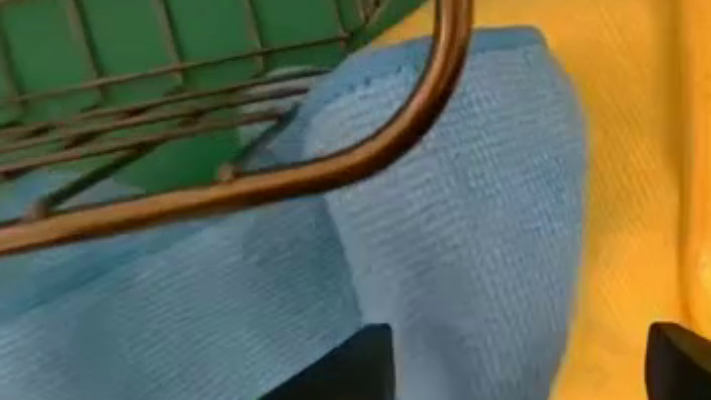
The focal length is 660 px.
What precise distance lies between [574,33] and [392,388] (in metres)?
0.10

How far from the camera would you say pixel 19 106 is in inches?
8.72

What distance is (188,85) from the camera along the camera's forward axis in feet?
0.69

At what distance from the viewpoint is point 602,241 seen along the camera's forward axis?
160mm

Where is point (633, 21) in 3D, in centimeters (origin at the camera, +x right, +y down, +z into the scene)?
(6.5, -4.2, 14.9)

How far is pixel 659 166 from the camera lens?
0.503 feet

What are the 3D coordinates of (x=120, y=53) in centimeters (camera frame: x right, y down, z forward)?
(-6.8, -4.3, 21.2)

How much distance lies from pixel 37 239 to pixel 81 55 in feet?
0.46

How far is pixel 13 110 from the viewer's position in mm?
222

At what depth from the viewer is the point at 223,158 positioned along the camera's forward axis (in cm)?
21.2

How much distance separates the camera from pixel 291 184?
8.1 centimetres

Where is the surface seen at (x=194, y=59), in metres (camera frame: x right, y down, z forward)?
(-0.046, -0.041, 0.209)

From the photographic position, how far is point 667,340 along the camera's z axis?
94 mm

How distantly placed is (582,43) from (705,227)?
54mm

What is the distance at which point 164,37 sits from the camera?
0.21 m

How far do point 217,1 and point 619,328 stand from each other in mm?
148
